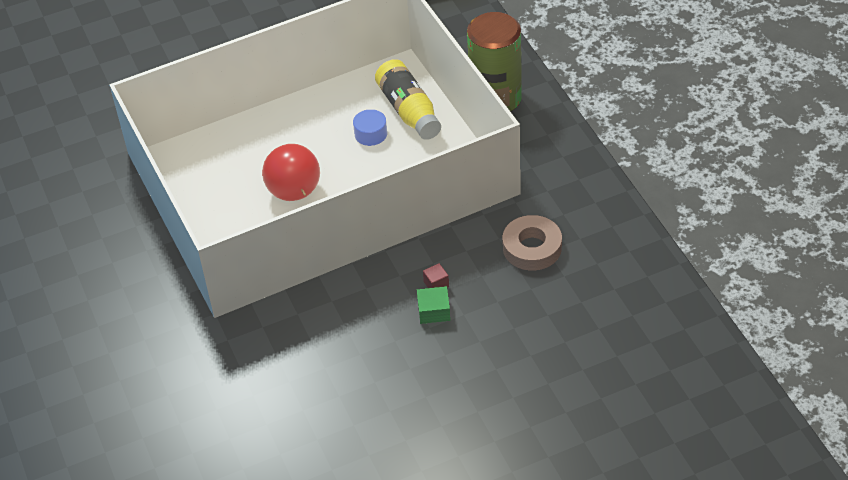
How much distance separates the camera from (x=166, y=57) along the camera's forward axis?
219.0cm

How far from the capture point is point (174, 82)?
2.02m

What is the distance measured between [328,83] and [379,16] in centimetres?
11.1

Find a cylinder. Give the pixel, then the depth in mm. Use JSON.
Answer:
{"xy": [370, 127], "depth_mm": 2045}

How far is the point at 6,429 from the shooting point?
180.8 cm

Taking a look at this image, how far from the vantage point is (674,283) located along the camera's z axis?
1893mm

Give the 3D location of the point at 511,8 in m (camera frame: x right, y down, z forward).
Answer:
(0.182, -0.481, 3.419)

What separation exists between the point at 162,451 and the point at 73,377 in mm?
152

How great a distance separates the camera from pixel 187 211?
200.2 cm

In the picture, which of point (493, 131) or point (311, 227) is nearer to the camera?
point (311, 227)

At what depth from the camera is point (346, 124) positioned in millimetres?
2086

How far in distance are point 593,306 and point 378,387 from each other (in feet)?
0.87

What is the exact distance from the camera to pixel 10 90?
216.4 cm

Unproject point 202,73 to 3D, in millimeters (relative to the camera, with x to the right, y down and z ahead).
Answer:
(-274, -206, 2035)

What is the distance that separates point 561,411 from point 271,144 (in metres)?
0.54

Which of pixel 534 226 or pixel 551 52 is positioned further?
pixel 551 52

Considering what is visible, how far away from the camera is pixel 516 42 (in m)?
2.01

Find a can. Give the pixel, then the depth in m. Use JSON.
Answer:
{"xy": [497, 54], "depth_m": 2.002}

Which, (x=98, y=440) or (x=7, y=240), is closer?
(x=98, y=440)
